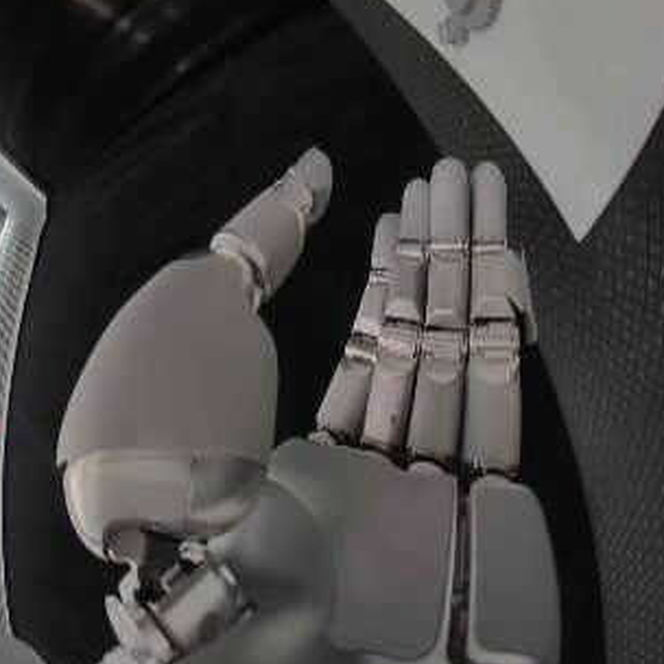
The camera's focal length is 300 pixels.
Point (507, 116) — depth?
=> about 17.9 cm
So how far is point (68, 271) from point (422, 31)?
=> about 151.9 cm
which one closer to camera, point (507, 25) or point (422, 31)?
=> point (507, 25)
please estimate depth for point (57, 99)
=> about 82.4 cm
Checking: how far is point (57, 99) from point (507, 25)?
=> about 170.4 cm
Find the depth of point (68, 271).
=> about 101.6 cm
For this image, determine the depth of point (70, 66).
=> about 74.9 cm
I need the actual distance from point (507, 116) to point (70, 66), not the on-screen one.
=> about 159.2 cm
